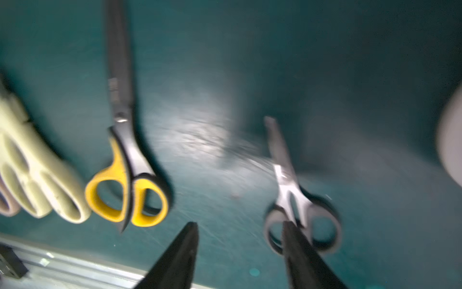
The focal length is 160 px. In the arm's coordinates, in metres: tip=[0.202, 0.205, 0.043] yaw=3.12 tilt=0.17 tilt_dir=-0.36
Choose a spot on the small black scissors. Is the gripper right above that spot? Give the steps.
Small black scissors: at (300, 200)
Where the gripper would land: (241, 191)
Gap right in the picture ≈ 0.044 m
Gap up in the picture ≈ -0.002 m
Picture right, in the arm's axes = (cos(yaw), sin(yaw)) = (cos(3.12), sin(3.12)) = (-1.000, 0.022)
Picture up, in the arm's axes = (-sin(yaw), cos(yaw)) = (-0.022, -1.000)
Move = gap right × picture right + gap up × picture up = 0.044 × (-1.000, 0.022) + (-0.002) × (-0.022, -1.000) = (-0.044, 0.003) m
Target = tip + move = (0.202, 0.205) + (-0.044, 0.003) = (0.158, 0.208) m
Distance to move = √((-0.044)² + 0.003²) = 0.044 m
Lined up (within 0.02 m)? 0.044 ≥ 0.02, so no
